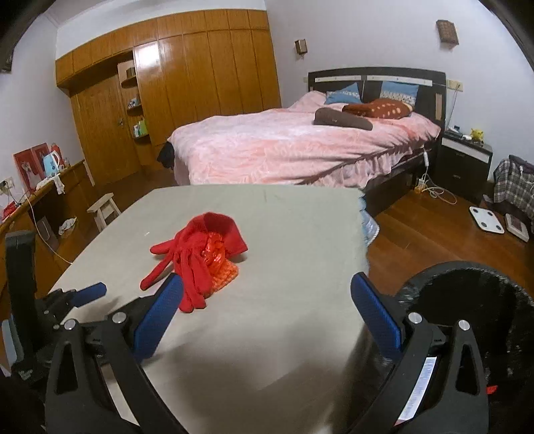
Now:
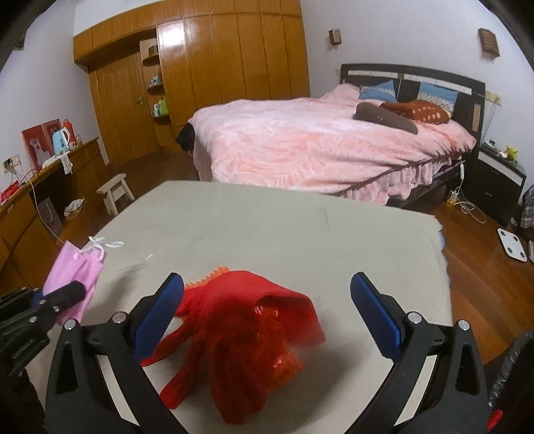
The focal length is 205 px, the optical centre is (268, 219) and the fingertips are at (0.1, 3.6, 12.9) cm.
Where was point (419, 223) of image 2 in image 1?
[341, 194]
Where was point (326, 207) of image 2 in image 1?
[267, 191]
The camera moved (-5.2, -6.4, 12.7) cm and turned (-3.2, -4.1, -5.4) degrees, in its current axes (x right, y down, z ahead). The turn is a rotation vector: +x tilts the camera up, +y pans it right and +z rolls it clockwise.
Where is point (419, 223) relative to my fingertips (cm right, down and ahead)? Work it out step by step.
Same point in image 1: (341, 194)
Lens distortion: too large to triangulate
Estimated depth ≈ 24.8 cm
Right of the camera ≈ 22.9 cm
Down from the camera ≈ 0.7 cm
Offset = (right, down, depth) - fingertips = (22.9, 0.7, 24.8) - (0.1, 3.6, 12.9) = (22.8, -2.9, 11.9) cm
Would closing now pinch that exact spot? no
